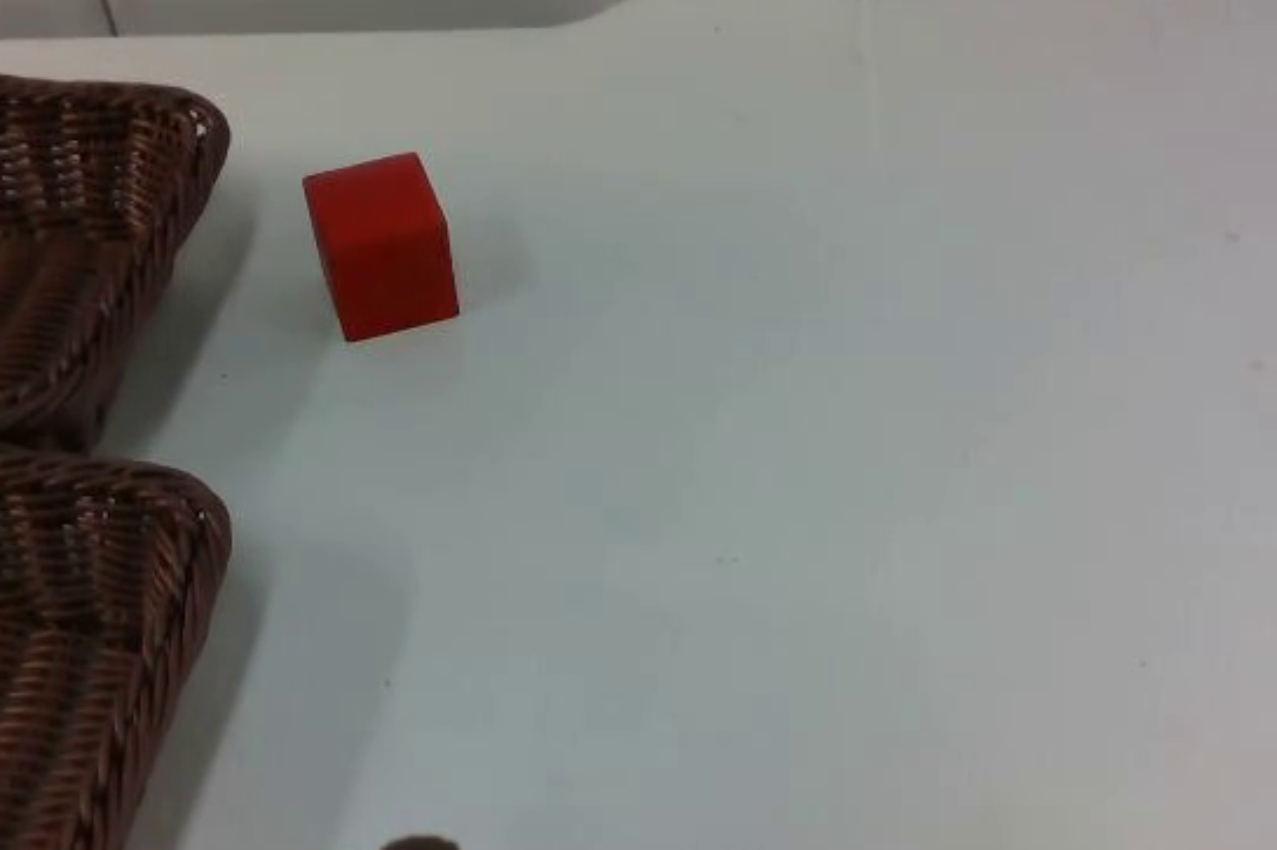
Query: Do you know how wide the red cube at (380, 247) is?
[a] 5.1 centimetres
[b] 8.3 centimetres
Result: [a] 5.1 centimetres
